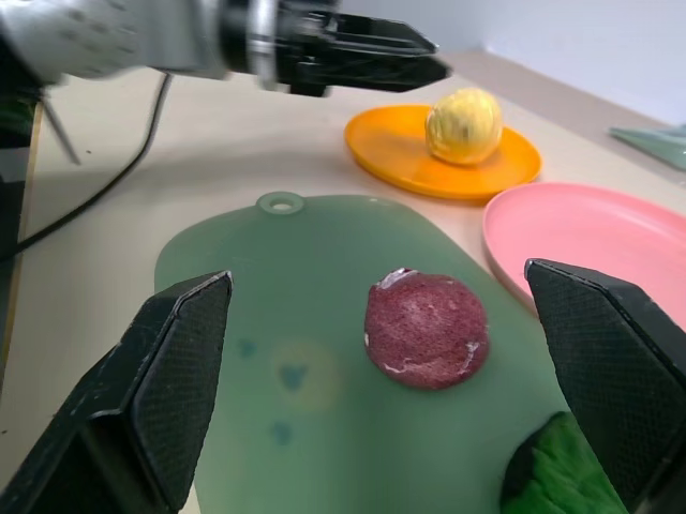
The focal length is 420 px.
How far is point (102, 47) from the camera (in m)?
0.241
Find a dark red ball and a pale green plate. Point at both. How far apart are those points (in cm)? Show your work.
Dark red ball: at (424, 323), depth ≈ 19.4 cm
Pale green plate: at (315, 434), depth ≈ 19.7 cm
Difference in the image plane ≈ 7.3 cm
Depth difference = 19.7 - 19.4 = 0.3 cm
Distance = √(difference in the image plane² + depth difference²) = √(7.3² + 0.3²) = 7.3 cm
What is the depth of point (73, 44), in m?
0.236
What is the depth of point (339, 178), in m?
0.390
